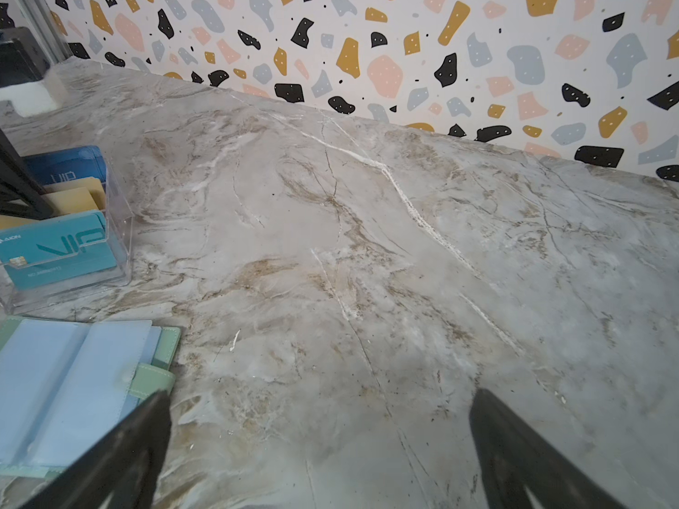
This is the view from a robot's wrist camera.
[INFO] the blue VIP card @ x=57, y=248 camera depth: 29.1 cm
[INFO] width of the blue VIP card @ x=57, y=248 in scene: 5.7 cm
